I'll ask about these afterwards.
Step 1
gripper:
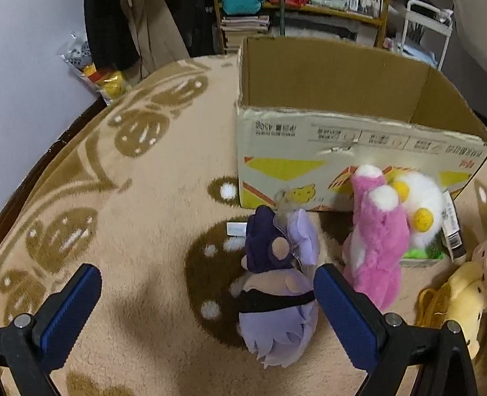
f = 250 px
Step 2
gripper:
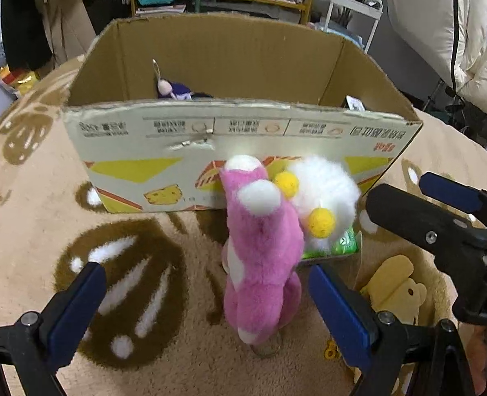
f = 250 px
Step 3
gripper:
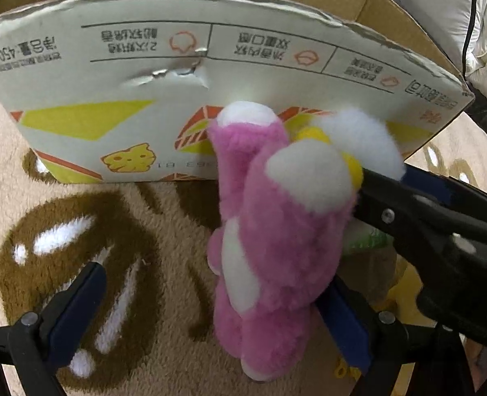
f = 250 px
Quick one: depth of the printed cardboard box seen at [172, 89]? Around 76 millimetres
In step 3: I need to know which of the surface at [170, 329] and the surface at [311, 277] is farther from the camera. The surface at [170, 329]
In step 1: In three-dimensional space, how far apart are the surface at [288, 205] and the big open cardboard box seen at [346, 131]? Around 98 millimetres
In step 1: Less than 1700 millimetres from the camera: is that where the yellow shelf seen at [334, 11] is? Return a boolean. True
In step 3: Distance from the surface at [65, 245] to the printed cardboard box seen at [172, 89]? Around 107 millimetres
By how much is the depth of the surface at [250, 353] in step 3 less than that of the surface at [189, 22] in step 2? 113 millimetres
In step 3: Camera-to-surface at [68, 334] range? Around 59 millimetres
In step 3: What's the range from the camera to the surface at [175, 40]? Around 58 millimetres
